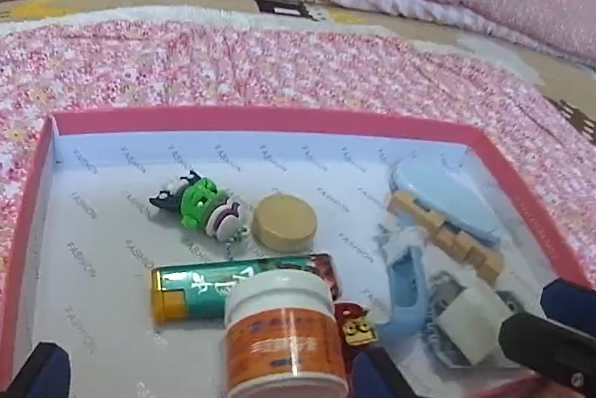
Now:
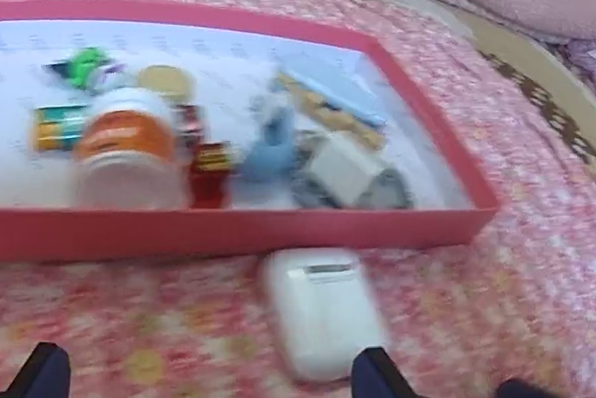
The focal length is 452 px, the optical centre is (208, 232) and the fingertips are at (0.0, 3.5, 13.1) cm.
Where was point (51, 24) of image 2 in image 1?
[141, 136]
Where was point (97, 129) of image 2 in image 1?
[251, 334]
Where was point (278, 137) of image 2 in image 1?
[415, 293]
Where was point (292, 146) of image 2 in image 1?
[428, 300]
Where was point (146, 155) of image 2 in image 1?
[316, 372]
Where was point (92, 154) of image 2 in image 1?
[254, 372]
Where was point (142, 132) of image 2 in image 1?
[311, 344]
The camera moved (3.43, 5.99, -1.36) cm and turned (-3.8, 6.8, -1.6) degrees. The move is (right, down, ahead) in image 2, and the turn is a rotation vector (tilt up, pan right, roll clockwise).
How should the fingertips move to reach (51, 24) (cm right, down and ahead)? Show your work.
Match in image 1: (141, 136)
Lens distortion: too large to triangulate
Depth ~ 24.8 cm
Right of the camera ~ -9.7 cm
Down from the camera ~ -12.9 cm
Offset = (right, down, depth) - fingertips = (-9.7, -12.9, 24.8) - (0.0, 3.5, 13.1) = (-9.7, -16.4, 11.7) cm
Between the fingers? no
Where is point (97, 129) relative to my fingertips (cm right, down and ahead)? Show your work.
Match in image 1: (251, 334)
Lens distortion: small
With the camera's turn undone = (251, 334) rotated by (3.8, -6.8, 1.6) degrees = (195, 303)
Disparity in y = 303 - 129 = 174 px
Pixels from centre = 303 - 232 = 71 px
Depth = (focal length * move down - pixels from centre * move ahead) / disparity = (452 * 5.99 - 71 * (-1.36)) / 174 = (2707.48 - (-96.56)) / 174 = 2804.04 / 174 = 16.1 cm
Right of the camera ~ -4.1 cm
Down from the camera ~ -3.8 cm
Offset = (right, down, depth) - fingertips = (-4.1, -3.8, 16.1) - (0.0, 3.5, 13.1) = (-4.1, -7.3, 3.0) cm
Between the fingers? no
